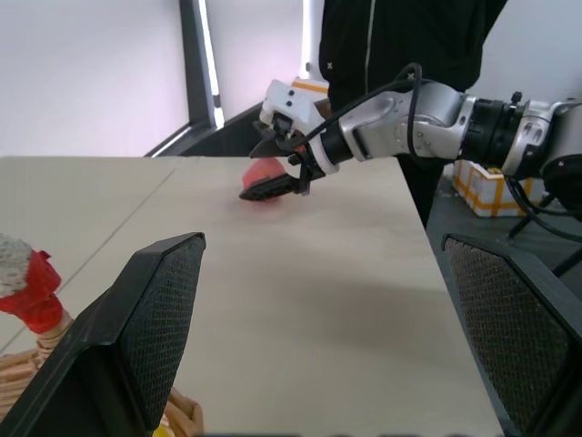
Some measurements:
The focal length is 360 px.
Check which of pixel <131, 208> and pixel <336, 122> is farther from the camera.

Pixel <131, 208>

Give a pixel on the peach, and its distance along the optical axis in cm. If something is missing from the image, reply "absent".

<265, 169>, 48 cm

